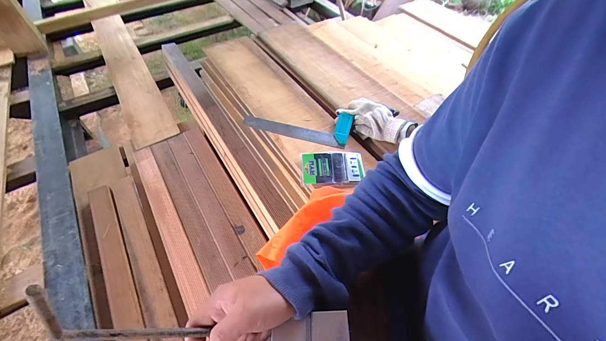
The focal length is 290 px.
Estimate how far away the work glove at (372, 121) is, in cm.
79.5
